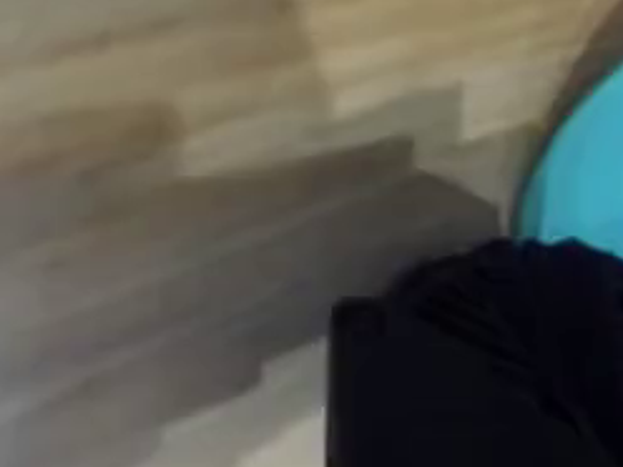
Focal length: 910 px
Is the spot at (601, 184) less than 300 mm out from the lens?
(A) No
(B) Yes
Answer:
(B) Yes
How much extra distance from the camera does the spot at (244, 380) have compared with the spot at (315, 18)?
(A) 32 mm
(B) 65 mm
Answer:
(A) 32 mm
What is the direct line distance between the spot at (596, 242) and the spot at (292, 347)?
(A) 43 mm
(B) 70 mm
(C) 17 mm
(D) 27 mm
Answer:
(B) 70 mm
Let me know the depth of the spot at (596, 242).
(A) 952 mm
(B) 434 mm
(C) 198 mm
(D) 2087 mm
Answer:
(C) 198 mm
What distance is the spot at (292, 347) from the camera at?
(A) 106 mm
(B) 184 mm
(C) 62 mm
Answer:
(B) 184 mm
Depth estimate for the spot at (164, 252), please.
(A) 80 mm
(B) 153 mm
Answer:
(B) 153 mm
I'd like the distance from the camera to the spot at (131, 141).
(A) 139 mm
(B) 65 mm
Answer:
(A) 139 mm
